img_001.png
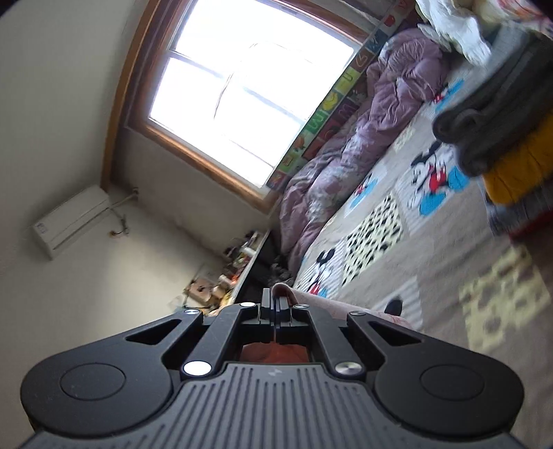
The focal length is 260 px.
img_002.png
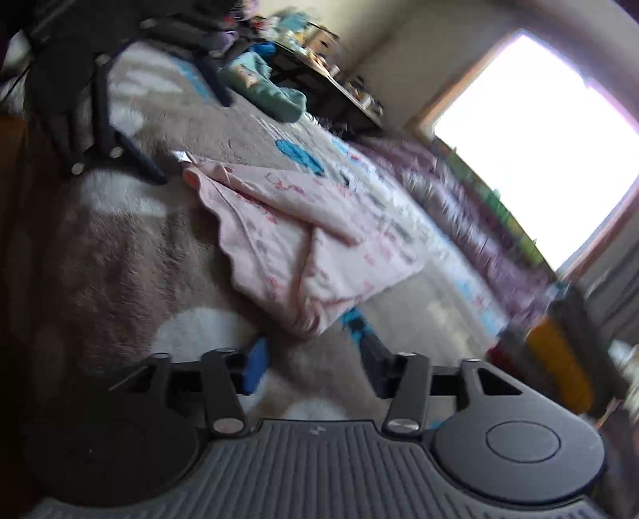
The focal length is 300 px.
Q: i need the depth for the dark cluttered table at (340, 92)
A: 149.2cm
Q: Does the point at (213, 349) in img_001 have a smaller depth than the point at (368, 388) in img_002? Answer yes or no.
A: yes
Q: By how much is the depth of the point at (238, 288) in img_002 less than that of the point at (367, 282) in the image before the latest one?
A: 49.6cm
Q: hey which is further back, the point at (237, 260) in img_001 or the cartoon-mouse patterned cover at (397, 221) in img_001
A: the point at (237, 260) in img_001
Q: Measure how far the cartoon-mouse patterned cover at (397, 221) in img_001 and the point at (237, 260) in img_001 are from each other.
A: 148.9cm
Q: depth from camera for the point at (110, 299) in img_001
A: 169.1cm
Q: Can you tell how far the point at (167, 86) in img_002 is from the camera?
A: 28.6cm
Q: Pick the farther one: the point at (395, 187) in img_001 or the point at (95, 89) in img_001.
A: the point at (95, 89) in img_001
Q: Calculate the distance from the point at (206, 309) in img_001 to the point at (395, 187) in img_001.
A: 165.2cm
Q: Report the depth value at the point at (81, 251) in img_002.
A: 10.6cm
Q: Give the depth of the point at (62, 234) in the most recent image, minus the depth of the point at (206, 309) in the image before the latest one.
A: -183.4cm
